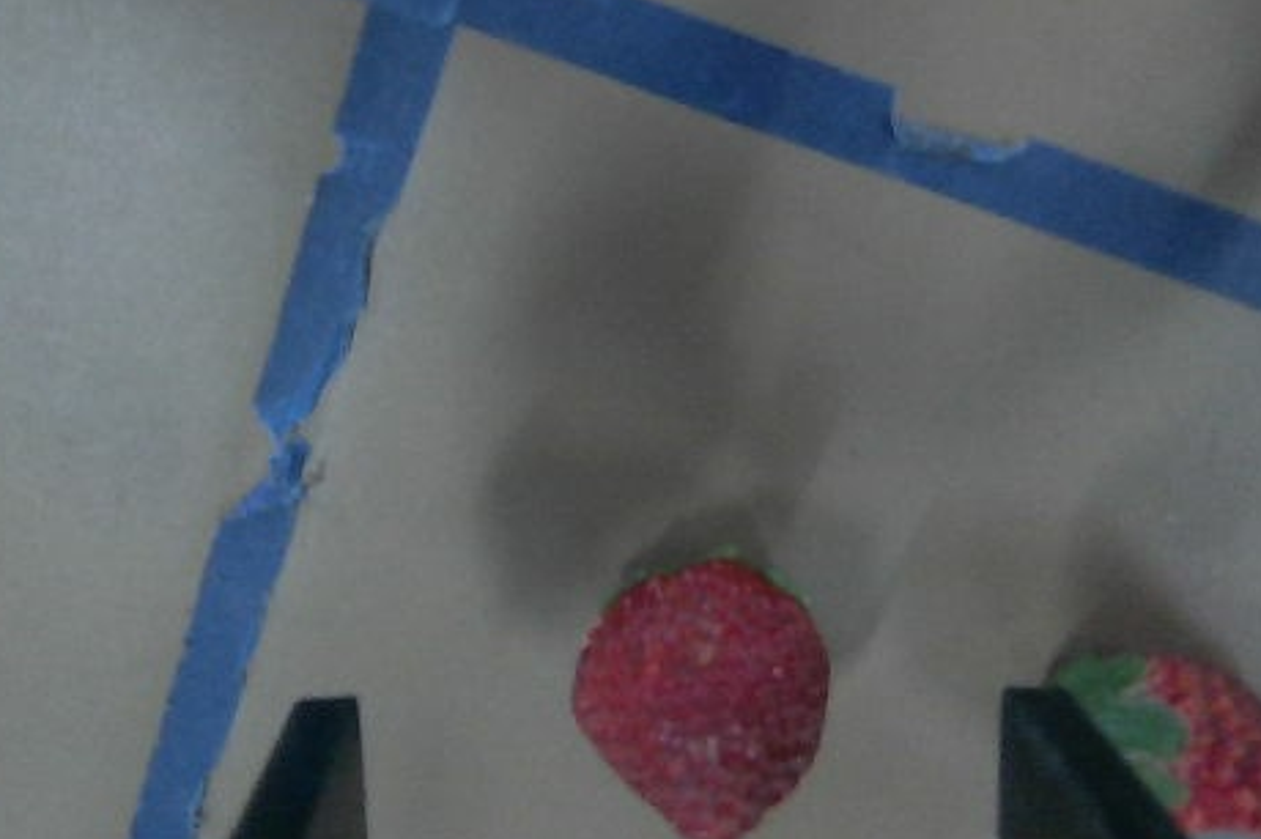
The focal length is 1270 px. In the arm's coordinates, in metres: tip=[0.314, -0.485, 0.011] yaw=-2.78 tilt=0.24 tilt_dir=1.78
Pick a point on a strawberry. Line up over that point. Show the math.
Strawberry: pixel (705, 670)
Where the gripper would land: (676, 742)
Gap right in the picture ≈ 0.003 m
Gap up in the picture ≈ 0.017 m
Picture right, in the arm's axes = (cos(yaw), sin(yaw)) = (cos(-2.78), sin(-2.78)) = (-0.935, -0.354)
Picture up, in the arm's axes = (-sin(yaw), cos(yaw)) = (0.354, -0.935)
Move = gap right * picture right + gap up * picture up = 0.003 * (-0.935, -0.354) + 0.017 * (0.354, -0.935) = (0.003, -0.017) m
Target = tip + move = (0.314, -0.485) + (0.003, -0.017) = (0.317, -0.502) m
Length of the move = sqrt(0.003^2 + (-0.017)^2) = 0.017 m
Lined up already (within 0.02 m)? 0.017 < 0.02, so yes
